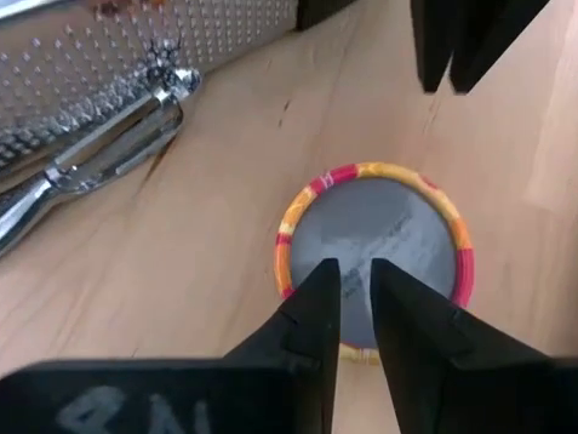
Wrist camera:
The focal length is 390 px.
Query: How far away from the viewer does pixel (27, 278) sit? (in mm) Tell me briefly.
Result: The distance from the camera to pixel (27, 278) is 148 mm.
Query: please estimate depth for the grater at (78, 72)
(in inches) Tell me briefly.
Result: The grater at (78, 72) appears at a camera distance of 4.8 in.
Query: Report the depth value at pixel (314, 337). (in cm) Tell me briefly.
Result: The camera sees pixel (314, 337) at a depth of 6.4 cm.
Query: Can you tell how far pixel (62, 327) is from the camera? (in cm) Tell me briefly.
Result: From the lens, pixel (62, 327) is about 14.5 cm away.
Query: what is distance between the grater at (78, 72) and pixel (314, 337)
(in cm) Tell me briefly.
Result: Straight-line distance, the grater at (78, 72) to pixel (314, 337): 10.9 cm.
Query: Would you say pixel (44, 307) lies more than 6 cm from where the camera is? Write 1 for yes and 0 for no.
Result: 1
